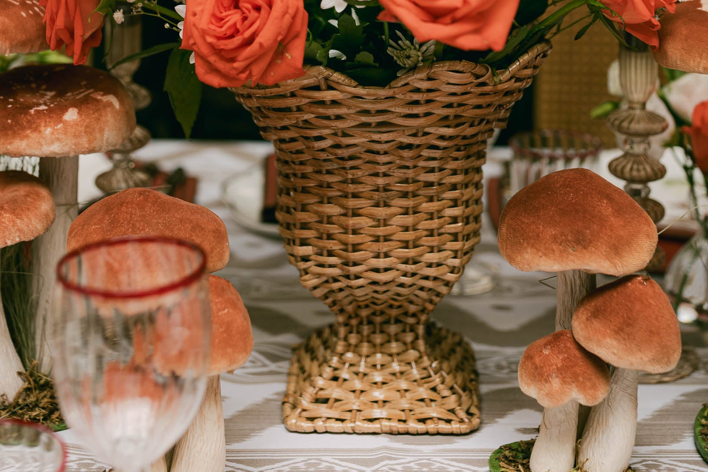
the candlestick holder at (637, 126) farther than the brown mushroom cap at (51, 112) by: 0.125 m
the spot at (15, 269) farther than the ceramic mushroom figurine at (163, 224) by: 0.110 m
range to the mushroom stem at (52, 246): 0.794 m
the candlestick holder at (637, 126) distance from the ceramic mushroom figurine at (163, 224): 0.326 m
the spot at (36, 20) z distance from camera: 0.754 m
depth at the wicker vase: 0.757 m
